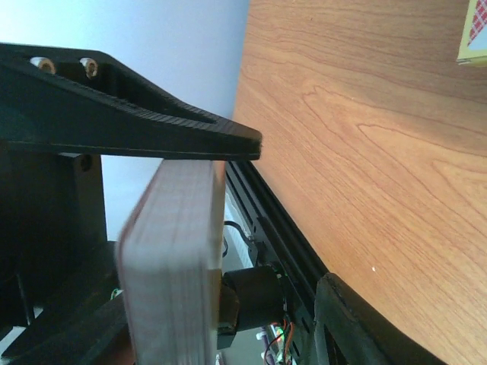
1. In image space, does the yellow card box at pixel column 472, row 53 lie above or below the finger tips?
Above.
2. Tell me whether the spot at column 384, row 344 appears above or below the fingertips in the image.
Below.
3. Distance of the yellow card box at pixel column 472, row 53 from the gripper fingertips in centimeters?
Approx. 13.0 centimetres.
